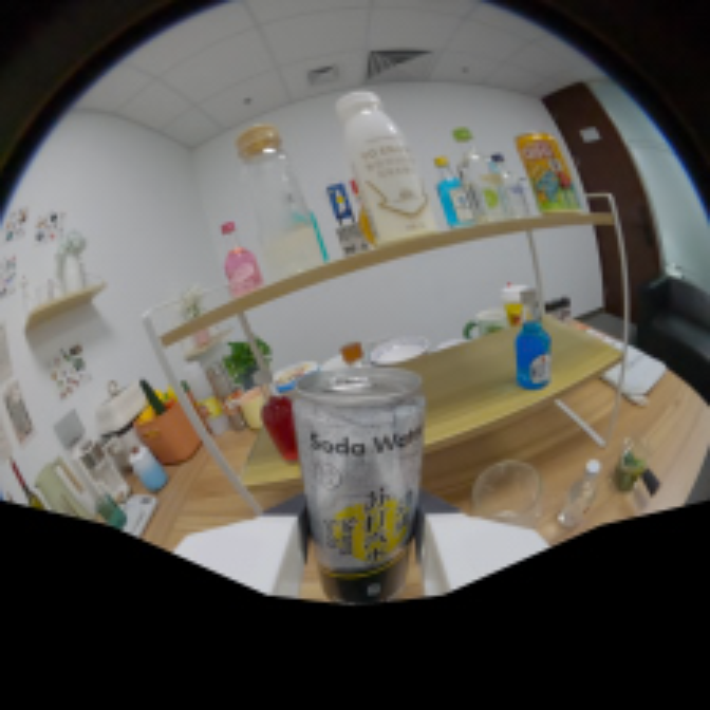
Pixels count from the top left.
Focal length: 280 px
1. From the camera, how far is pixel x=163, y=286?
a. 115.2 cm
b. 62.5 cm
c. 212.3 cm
a.
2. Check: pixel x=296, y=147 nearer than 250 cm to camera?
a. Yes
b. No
a.
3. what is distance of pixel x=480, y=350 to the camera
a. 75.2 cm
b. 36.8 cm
b.
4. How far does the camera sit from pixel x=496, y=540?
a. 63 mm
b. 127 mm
a.
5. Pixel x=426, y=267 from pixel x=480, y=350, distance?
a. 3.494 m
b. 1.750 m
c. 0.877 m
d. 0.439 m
b.
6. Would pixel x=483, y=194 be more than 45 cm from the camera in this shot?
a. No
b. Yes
a.
